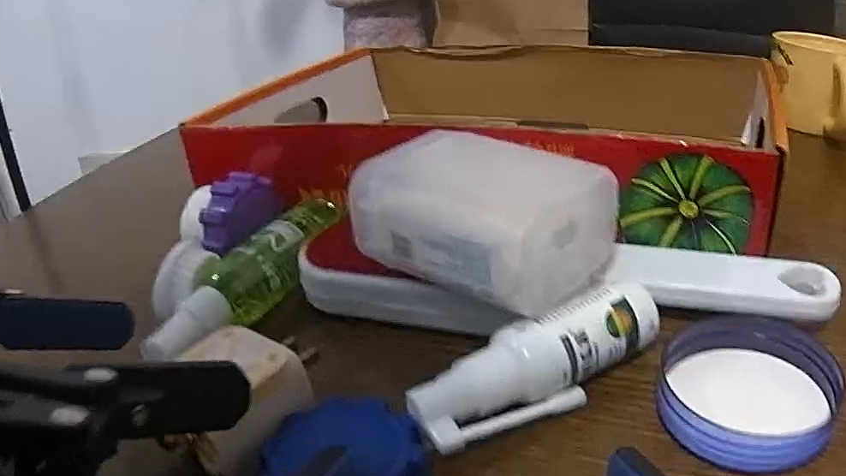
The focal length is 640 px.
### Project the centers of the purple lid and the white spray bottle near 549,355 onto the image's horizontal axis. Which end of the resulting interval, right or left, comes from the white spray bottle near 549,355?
Left

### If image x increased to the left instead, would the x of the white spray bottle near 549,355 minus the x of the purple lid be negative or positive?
Positive

